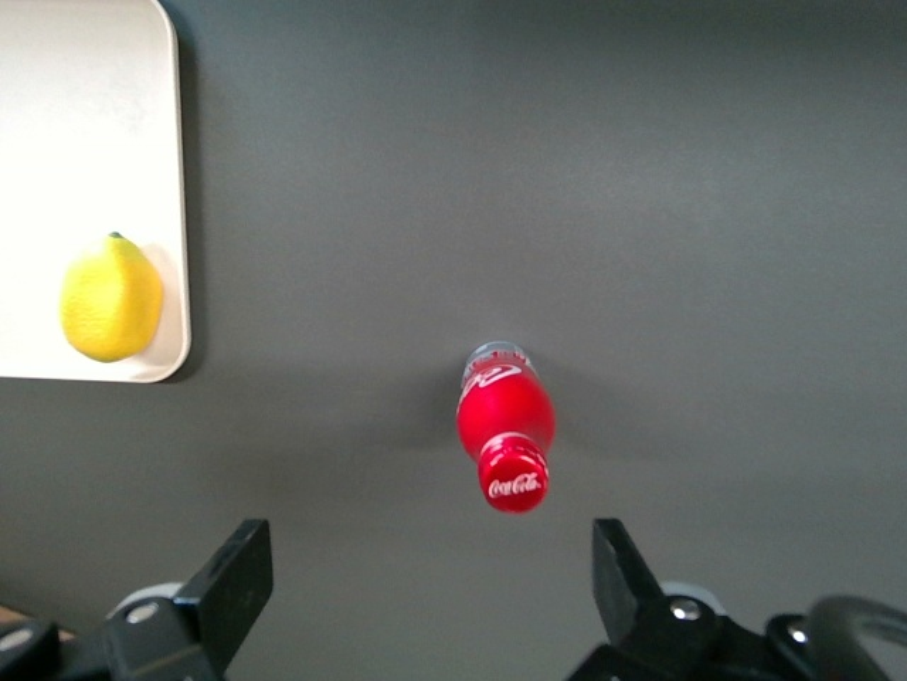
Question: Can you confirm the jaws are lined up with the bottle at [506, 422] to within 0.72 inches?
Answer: Nope.

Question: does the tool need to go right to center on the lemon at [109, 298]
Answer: Nope.

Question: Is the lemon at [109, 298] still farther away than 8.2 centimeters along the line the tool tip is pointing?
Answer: Yep.

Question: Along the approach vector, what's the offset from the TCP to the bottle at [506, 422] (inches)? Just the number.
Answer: 3.7

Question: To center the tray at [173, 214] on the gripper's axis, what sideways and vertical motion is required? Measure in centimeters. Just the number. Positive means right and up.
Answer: [-19.0, 11.1]

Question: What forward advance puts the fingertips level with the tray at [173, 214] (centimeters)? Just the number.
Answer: 23.6

